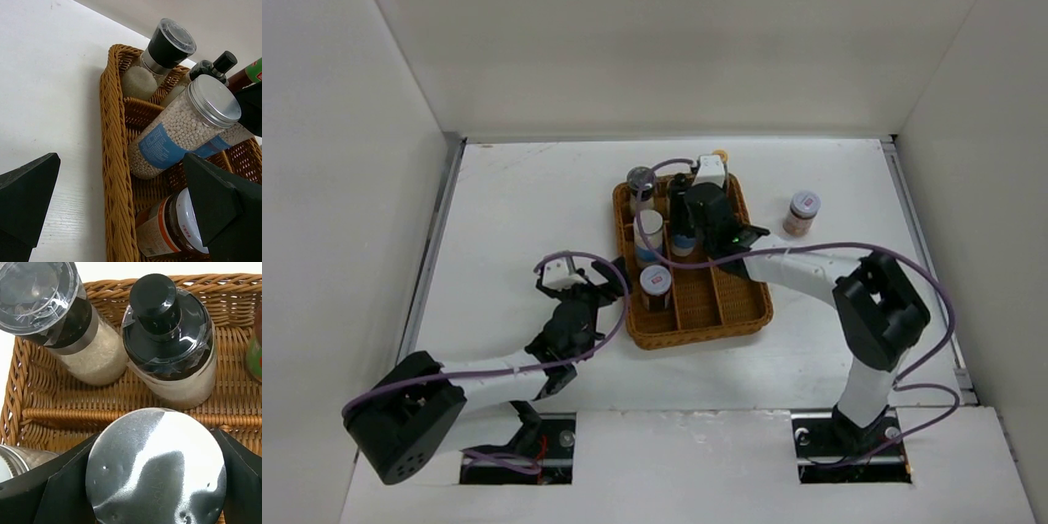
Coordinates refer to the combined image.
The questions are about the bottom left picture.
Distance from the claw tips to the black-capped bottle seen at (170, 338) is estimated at 5.8 cm.
